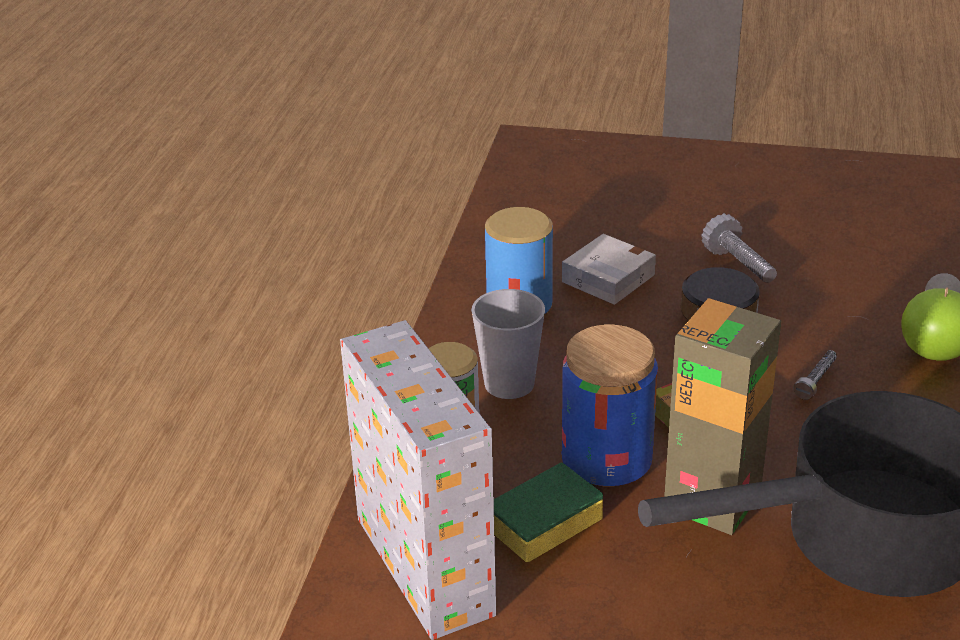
Is the distance from the camera to the jar located at (609, 404) greater than the distance to the box located at (608, 268)?
A. No B. Yes
=> A
Need depth of the bolt located at (809, 382) from the camera.
A. 2.8 meters B. 0.7 meters C. 0.4 meters D. 1.4 meters
=> D
Pixel (170, 320) and pixel (832, 473): which one is nearer to the camera?
A. pixel (170, 320) B. pixel (832, 473)
=> B
What's the 3D distance the can located at (520, 252) to the bolt located at (809, 382)?
A. 0.2 meters B. 0.3 meters
=> B
So how far away from us is the can located at (520, 252) in this picture?
A. 1.5 meters B. 0.6 meters C. 1.0 meters D. 2.3 meters
=> A
